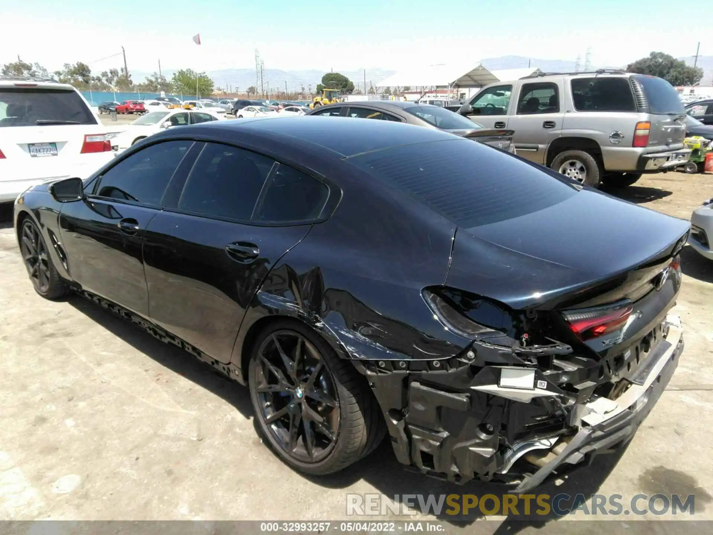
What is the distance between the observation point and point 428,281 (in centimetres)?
195

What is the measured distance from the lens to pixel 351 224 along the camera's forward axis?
2242mm

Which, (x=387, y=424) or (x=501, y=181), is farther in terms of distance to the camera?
(x=501, y=181)

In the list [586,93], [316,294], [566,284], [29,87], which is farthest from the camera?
[586,93]

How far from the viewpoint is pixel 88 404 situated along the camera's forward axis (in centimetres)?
312

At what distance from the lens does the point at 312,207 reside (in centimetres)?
242

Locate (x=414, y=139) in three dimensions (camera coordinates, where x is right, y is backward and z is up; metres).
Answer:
(0.33, -2.95, 0.73)

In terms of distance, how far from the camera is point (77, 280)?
3957mm

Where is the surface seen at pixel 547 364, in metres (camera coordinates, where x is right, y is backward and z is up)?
(0.68, -1.82, -0.34)

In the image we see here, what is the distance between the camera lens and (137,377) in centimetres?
341

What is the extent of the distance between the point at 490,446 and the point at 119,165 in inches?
122

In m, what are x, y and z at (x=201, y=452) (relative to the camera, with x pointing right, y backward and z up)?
(-0.82, -2.71, -0.97)

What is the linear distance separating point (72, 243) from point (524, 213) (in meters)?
3.25

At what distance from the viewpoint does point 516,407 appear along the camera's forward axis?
1.83 meters

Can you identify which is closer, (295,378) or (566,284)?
(566,284)

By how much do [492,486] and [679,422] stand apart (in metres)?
1.27

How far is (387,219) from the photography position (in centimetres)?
217

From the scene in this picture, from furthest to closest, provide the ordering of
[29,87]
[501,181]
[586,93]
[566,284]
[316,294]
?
[586,93]
[29,87]
[501,181]
[316,294]
[566,284]

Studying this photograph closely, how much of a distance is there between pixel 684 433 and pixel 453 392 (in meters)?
1.77

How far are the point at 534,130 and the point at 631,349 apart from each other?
751 cm

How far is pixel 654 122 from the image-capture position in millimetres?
7863

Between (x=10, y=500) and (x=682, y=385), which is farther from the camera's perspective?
(x=682, y=385)

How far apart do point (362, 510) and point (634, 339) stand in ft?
4.57
